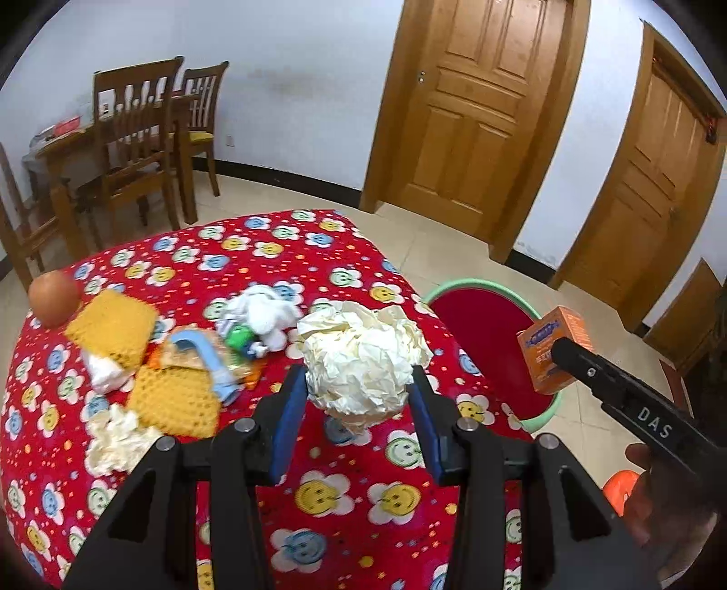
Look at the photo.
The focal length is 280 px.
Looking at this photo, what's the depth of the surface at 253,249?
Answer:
Roughly 34.3 centimetres from the viewpoint.
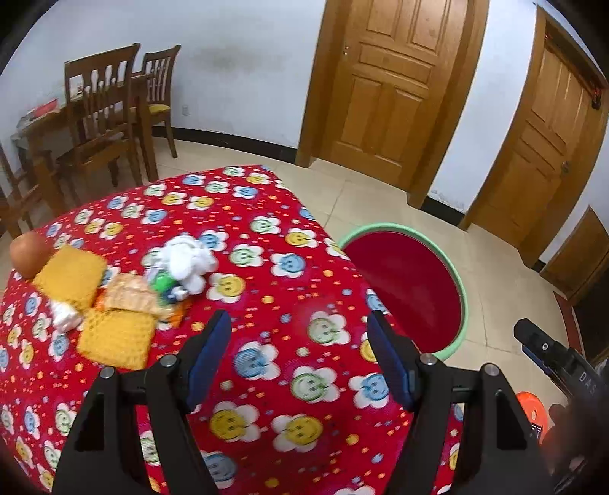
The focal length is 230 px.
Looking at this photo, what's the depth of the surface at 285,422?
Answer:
Roughly 14.7 centimetres from the viewpoint.
